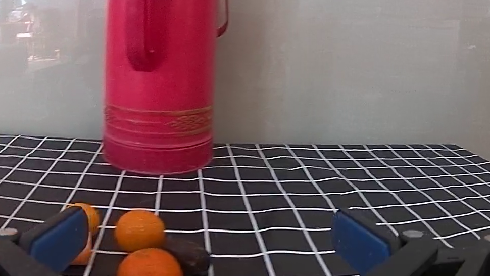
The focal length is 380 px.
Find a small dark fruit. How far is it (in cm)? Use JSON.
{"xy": [193, 259], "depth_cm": 24.3}
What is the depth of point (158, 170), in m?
0.438
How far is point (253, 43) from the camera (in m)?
0.562
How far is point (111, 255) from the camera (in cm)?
27.4
